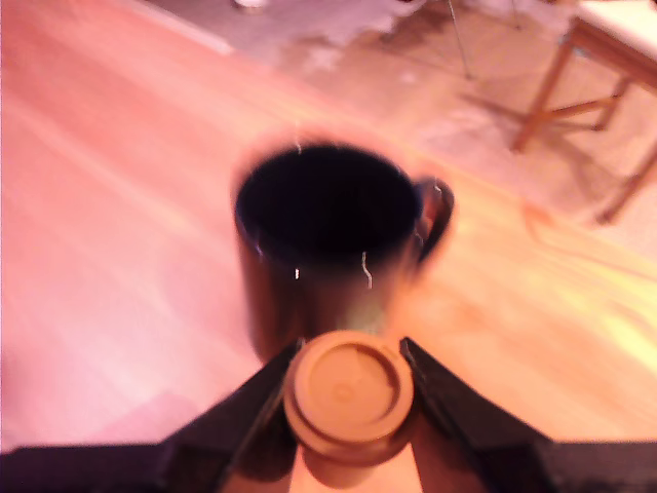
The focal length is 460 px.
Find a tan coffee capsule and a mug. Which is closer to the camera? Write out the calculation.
Tan coffee capsule: pixel (347, 389), depth ≈ 10.1 cm
Mug: pixel (336, 226), depth ≈ 24.3 cm
Depths: 10.1 < 24.3
Closer: tan coffee capsule
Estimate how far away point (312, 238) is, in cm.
24.7
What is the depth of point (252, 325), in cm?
27.1
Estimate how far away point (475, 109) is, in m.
1.704
